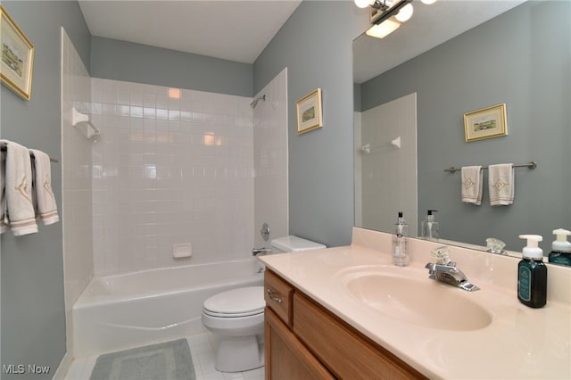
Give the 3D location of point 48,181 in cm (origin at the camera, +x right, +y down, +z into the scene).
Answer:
(-100, -4, 116)

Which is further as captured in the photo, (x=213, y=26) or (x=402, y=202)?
(x=213, y=26)

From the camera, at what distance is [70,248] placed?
179 cm

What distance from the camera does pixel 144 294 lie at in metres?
2.02

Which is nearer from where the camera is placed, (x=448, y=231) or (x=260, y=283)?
(x=448, y=231)

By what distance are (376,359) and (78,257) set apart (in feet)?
7.11

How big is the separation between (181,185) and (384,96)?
6.88 feet

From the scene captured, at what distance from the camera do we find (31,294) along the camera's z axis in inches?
48.4

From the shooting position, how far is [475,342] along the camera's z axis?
21.0 inches

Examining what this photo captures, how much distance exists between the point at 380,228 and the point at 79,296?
2.12 metres

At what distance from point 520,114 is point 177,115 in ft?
8.68

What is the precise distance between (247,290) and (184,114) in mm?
1852

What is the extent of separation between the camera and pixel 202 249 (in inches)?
111

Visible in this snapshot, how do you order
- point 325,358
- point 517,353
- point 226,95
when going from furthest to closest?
point 226,95, point 325,358, point 517,353

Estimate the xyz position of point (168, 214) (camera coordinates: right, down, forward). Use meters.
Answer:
(-1.15, 0.24, 2.69)

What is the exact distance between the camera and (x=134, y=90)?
256cm

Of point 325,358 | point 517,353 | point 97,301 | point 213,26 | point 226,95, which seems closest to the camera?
point 517,353

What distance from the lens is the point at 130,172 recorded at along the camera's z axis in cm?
255

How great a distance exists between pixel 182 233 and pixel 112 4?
1949mm

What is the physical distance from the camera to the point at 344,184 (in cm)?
159

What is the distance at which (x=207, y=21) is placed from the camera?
221 centimetres

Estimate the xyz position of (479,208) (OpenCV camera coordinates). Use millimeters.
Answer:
(682, 64, 962)

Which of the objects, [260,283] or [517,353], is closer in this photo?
[517,353]
